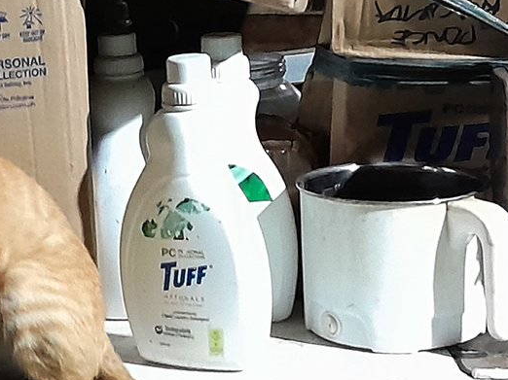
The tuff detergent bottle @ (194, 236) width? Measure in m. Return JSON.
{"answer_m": 0.11}

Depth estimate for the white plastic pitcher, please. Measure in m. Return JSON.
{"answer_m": 1.42}

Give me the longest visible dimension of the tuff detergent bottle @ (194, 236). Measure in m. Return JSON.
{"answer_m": 0.25}

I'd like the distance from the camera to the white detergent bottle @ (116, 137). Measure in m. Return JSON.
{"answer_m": 1.56}

